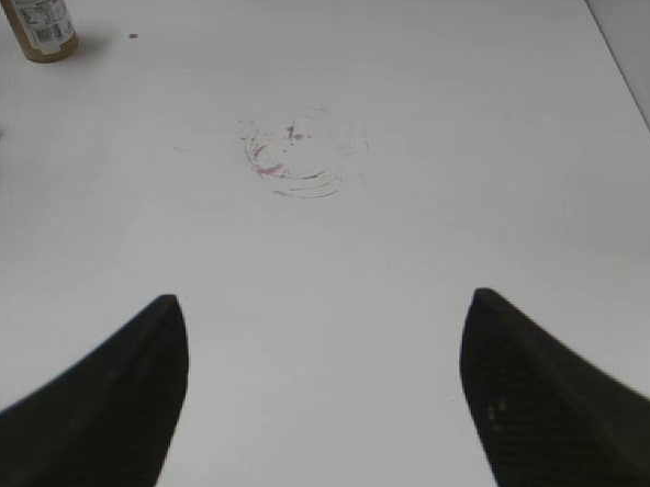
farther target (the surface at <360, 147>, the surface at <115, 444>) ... The surface at <360, 147>
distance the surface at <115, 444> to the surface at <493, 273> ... 325 mm
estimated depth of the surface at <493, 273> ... 374 mm
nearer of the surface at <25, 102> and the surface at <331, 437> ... The surface at <331, 437>
